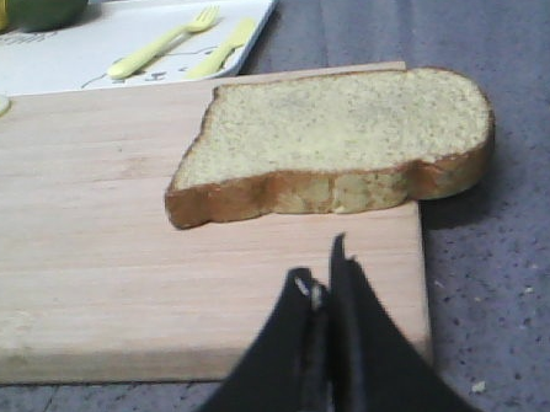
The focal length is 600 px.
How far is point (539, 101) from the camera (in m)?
0.354
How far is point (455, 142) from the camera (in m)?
0.255
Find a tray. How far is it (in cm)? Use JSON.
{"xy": [14, 62], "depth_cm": 55.4}
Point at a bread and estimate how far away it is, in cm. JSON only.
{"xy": [352, 142], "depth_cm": 26.8}
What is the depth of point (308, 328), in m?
0.089
